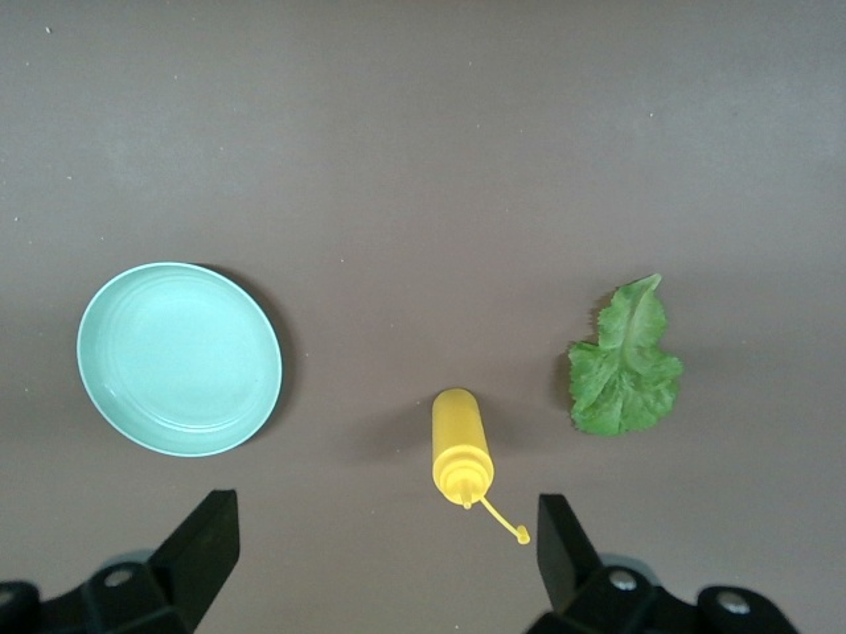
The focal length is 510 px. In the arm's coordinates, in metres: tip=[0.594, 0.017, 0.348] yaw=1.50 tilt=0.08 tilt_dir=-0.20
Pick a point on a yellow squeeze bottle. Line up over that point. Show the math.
Yellow squeeze bottle: at (463, 465)
Going straight down, the gripper lands at: (415, 309)
Offset right in the image ≈ 0.038 m
Offset up in the image ≈ -0.092 m
Image right, in the arm's axes = (cos(yaw), sin(yaw)) = (cos(1.50), sin(1.50)) = (0.071, 0.997)
Image up, in the arm's axes = (-sin(yaw), cos(yaw)) = (-0.997, 0.071)
Move = offset right × image right + offset up × image up = 0.038 × (0.071, 0.997) + (-0.092) × (-0.997, 0.071) = (0.094, 0.031) m
New position = tip + move = (0.594, 0.017) + (0.094, 0.031) = (0.688, 0.048) m
Length of the move = √(0.094² + 0.031²) = 0.099 m
Lined up before moving (within 0.02 m)? 0.099 ≥ 0.02, so no
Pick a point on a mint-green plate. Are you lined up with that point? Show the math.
Mint-green plate: at (180, 357)
Going straight down, the gripper lands at: (415, 309)
Offset right in the image ≈ -0.237 m
Offset up in the image ≈ -0.046 m
Image right, in the arm's axes = (cos(yaw), sin(yaw)) = (cos(1.50), sin(1.50)) = (0.071, 0.997)
Image up, in the arm's axes = (-sin(yaw), cos(yaw)) = (-0.997, 0.071)
Move = offset right × image right + offset up × image up = -0.237 × (0.071, 0.997) + (-0.046) × (-0.997, 0.071) = (0.029, -0.240) m
New position = tip + move = (0.594, 0.017) + (0.029, -0.240) = (0.623, -0.223) m
Length of the move = √(0.029² + (-0.240)²) = 0.242 m
Lined up (within 0.02 m)? 0.242 ≥ 0.02, so no
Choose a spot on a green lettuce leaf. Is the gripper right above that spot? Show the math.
Green lettuce leaf: at (624, 382)
Going straight down, the gripper lands at: (415, 309)
Offset right in the image ≈ 0.210 m
Offset up in the image ≈ -0.076 m
Image right, in the arm's axes = (cos(yaw), sin(yaw)) = (cos(1.50), sin(1.50)) = (0.071, 0.997)
Image up, in the arm's axes = (-sin(yaw), cos(yaw)) = (-0.997, 0.071)
Move = offset right × image right + offset up × image up = 0.210 × (0.071, 0.997) + (-0.076) × (-0.997, 0.071) = (0.091, 0.204) m
New position = tip + move = (0.594, 0.017) + (0.091, 0.204) = (0.685, 0.221) m
Length of the move = √(0.091² + 0.204²) = 0.223 m
Lined up (within 0.02 m)? 0.223 ≥ 0.02, so no
